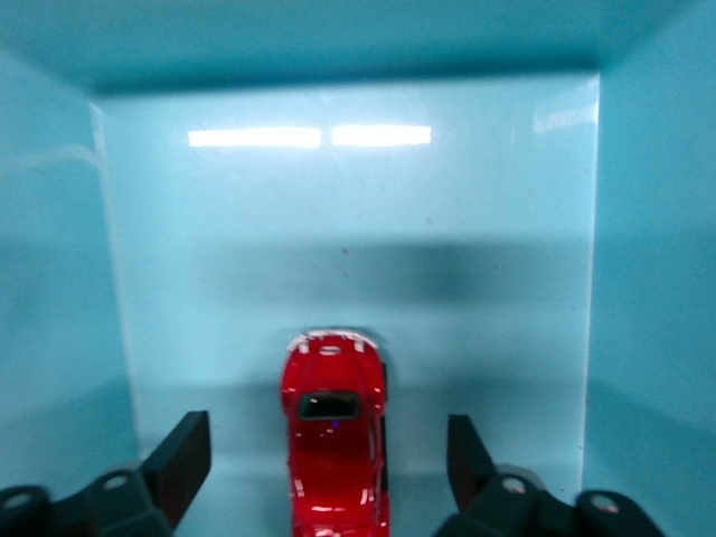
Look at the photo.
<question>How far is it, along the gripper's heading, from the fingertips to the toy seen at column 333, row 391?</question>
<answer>0.6 cm</answer>
